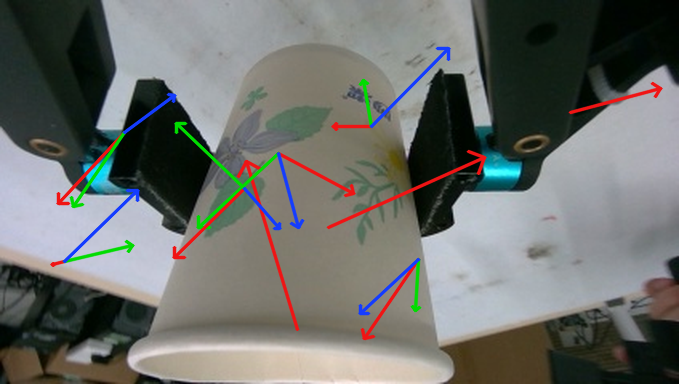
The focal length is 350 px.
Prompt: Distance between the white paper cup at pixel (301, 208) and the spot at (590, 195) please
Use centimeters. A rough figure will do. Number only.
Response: 27

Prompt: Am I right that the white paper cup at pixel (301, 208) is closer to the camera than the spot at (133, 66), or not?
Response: yes

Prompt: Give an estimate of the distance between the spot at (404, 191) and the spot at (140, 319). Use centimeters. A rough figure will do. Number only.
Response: 158

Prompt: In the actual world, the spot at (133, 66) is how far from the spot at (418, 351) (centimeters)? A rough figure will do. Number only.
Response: 18

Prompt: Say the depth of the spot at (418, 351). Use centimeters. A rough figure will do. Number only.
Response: 6

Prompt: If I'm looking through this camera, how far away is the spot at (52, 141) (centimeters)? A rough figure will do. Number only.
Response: 7

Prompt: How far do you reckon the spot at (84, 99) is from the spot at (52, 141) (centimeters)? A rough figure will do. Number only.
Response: 1

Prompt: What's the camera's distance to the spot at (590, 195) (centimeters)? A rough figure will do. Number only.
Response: 26

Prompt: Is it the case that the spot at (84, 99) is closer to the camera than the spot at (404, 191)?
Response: yes

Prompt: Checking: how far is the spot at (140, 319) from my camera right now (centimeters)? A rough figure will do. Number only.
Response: 135

